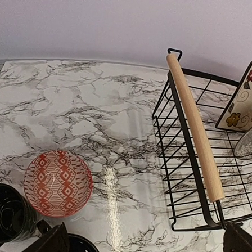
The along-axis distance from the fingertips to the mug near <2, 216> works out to 109 mm.
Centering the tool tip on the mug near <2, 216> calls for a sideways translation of 251 mm to the left.
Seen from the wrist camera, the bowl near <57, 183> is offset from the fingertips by 163 mm to the left.
